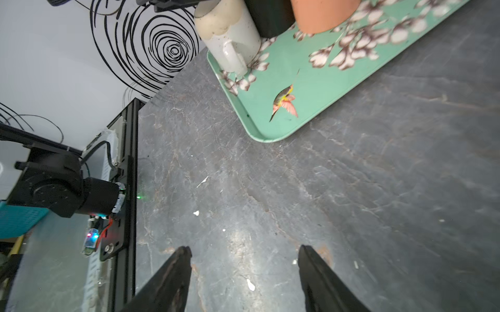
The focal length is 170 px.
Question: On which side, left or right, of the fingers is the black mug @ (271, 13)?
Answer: right

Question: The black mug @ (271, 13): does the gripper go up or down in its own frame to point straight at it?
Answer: up

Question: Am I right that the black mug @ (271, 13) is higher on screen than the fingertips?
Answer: yes

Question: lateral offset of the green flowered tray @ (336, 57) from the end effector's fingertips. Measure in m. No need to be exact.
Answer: right by 0.12 m

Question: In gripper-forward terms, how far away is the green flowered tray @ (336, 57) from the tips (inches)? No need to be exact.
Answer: 8 in

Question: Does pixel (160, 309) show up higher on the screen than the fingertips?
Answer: no

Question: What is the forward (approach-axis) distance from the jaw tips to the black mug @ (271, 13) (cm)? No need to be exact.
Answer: 28 cm

